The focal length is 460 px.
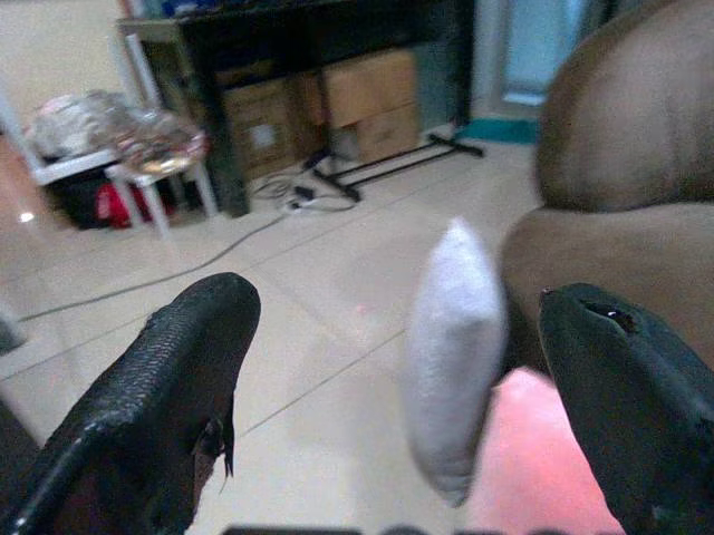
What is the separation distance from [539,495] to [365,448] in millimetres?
441

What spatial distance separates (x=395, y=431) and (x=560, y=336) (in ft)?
2.893

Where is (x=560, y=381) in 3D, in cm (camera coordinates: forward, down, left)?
(9.3, 2.3, -4.1)

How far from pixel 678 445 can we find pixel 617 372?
0.045 feet

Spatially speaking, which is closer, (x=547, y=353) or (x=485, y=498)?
(x=547, y=353)

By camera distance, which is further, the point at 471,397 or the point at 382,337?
the point at 382,337

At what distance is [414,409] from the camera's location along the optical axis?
29.96 inches

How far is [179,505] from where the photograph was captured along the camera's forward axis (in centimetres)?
7.0

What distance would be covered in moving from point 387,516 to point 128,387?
83.0 centimetres

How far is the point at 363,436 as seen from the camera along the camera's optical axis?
2.992ft

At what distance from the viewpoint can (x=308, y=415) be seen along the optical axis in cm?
96.8

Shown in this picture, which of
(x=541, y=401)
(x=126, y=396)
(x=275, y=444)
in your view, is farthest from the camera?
(x=275, y=444)

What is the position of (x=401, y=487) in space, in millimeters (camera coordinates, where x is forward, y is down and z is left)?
(819, 394, -70)

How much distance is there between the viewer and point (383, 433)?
2.999 feet

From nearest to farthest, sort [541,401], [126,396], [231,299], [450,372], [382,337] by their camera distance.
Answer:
[126,396]
[231,299]
[541,401]
[450,372]
[382,337]

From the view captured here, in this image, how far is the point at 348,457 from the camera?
34.57 inches

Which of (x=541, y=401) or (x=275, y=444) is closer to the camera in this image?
(x=541, y=401)

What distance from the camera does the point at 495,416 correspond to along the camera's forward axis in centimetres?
58.9

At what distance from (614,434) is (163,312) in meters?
0.079

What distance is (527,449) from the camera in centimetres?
53.0

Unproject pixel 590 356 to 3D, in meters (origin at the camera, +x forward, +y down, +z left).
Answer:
(0.081, 0.015, -0.041)

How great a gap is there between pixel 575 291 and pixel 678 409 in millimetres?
33

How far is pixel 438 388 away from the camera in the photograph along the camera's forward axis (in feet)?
2.258
